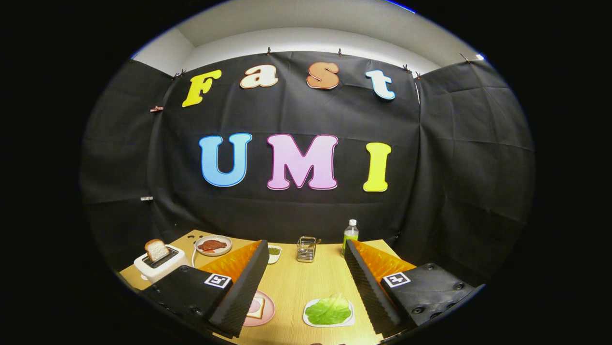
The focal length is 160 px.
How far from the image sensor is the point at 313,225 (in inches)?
31.03

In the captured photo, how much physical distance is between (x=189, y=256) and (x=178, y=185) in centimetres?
54.1

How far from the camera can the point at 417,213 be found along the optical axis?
0.76m

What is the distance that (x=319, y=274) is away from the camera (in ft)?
1.53

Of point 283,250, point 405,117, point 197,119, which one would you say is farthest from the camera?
point 405,117

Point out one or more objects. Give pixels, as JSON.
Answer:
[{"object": "tray", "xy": [310, 321]}, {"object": "leafy greens", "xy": [329, 309]}, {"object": "toaster", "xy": [159, 266]}, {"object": "pink plate", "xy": [268, 312]}]

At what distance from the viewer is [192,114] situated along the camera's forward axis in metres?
0.76

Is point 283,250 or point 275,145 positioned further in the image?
point 275,145

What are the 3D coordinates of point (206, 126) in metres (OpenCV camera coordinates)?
(-0.589, -0.318, 0.764)

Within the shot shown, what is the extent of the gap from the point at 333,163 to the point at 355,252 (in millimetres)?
700

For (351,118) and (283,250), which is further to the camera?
(351,118)

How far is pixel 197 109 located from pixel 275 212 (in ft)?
2.91

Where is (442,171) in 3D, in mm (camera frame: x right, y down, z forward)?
(804, -20, 672)

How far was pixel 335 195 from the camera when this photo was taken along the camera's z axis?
0.79 meters

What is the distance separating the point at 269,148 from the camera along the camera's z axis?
77.4 centimetres

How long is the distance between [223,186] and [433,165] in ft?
4.07

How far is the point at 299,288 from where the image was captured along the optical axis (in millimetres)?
383

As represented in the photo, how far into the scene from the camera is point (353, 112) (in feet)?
2.65
